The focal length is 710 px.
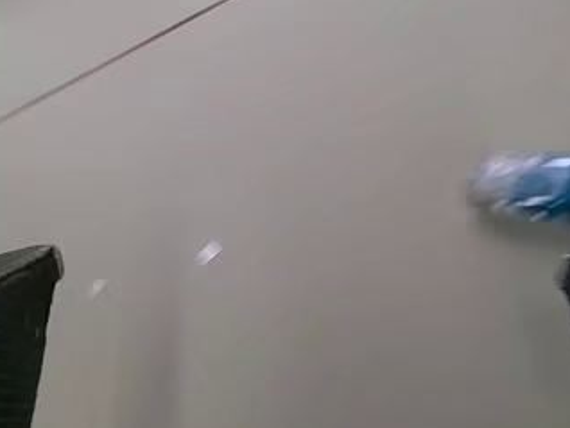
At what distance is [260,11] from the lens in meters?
0.22

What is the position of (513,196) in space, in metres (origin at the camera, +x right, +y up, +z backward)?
(0.044, 0.003, -0.141)

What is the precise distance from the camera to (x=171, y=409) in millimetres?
151

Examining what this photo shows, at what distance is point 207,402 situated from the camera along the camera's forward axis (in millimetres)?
149

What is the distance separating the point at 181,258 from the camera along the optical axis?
17.8 centimetres

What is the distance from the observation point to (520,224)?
0.466 feet

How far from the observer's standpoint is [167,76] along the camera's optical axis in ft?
0.75

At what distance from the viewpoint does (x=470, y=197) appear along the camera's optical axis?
5.86 inches

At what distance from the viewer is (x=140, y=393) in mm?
157

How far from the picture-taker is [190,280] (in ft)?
0.56
